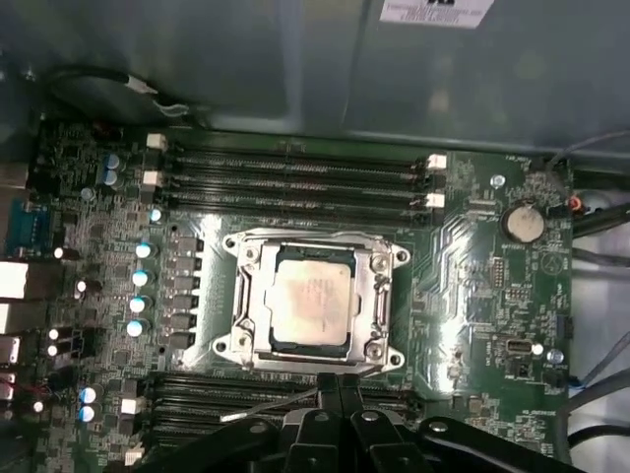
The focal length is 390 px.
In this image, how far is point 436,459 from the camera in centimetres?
10.6

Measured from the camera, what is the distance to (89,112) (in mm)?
201

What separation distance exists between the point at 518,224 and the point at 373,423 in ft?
0.49

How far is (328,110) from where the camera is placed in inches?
7.45

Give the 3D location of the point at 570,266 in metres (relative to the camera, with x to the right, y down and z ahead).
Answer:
(0.144, 0.014, 0.216)

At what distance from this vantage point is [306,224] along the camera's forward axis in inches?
8.47

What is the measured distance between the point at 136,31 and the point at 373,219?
0.14 metres

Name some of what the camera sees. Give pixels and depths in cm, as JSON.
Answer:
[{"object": "cpu cover", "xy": [371, 297], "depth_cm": 20.7}]

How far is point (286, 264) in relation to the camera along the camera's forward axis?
206 mm

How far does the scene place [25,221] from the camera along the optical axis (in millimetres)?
203

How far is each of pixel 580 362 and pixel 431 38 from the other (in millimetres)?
205

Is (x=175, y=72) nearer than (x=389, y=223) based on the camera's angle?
Yes

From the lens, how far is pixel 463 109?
0.17 meters

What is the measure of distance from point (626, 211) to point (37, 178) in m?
0.33

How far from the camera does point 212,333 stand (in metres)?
0.21

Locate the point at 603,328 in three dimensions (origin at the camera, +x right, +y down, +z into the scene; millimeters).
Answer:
(171, 51, 227)

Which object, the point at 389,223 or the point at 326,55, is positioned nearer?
the point at 326,55

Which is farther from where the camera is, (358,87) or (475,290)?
(475,290)
